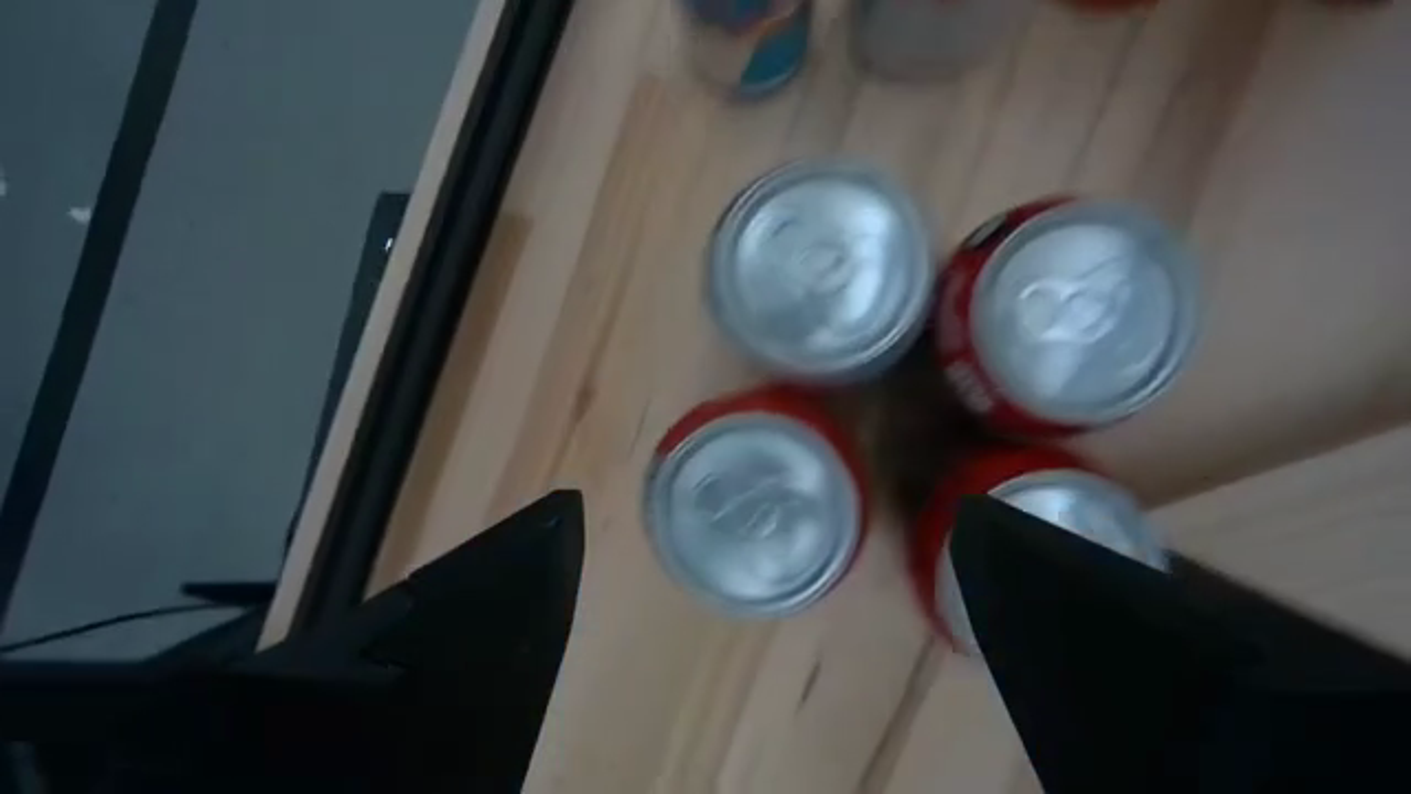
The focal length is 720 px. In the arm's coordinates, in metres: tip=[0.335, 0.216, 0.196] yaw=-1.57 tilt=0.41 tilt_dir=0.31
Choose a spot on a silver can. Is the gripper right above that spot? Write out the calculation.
Silver can: at (1070, 497)
Going straight down, the gripper lands at: (789, 490)
Gap right in the image ≈ 0.069 m
Gap up in the image ≈ -0.002 m
Image right, in the arm's axes = (cos(yaw), sin(yaw)) = (cos(-1.57), sin(-1.57)) = (0.001, -1.000)
Image up, in the arm's axes = (-sin(yaw), cos(yaw)) = (1.000, 0.001)
Move = gap right × image right + gap up × image up = 0.069 × (0.001, -1.000) + (-0.002) × (1.000, 0.001) = (-0.002, -0.069) m
Goal = tip + move = (0.335, 0.216) + (-0.002, -0.069) = (0.333, 0.147) m
Distance to move = √((-0.002)² + (-0.069)²) = 0.069 m
Lined up (within 0.02 m)? 0.069 ≥ 0.02, so no
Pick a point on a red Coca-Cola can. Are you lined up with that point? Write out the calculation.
Red Coca-Cola can: at (1070, 305)
Going straight down, the gripper lands at: (789, 490)
Gap right in the image ≈ 0.068 m
Gap up in the image ≈ 0.045 m
Image right, in the arm's axes = (cos(yaw), sin(yaw)) = (cos(-1.57), sin(-1.57)) = (0.001, -1.000)
Image up, in the arm's axes = (-sin(yaw), cos(yaw)) = (1.000, 0.001)
Move = gap right × image right + gap up × image up = 0.068 × (0.001, -1.000) + 0.045 × (1.000, 0.001) = (0.045, -0.068) m
Goal = tip + move = (0.335, 0.216) + (0.045, -0.068) = (0.380, 0.148) m
Distance to move = √(0.045² + (-0.068)²) = 0.082 m
Lined up (within 0.02 m)? 0.082 ≥ 0.02, so no
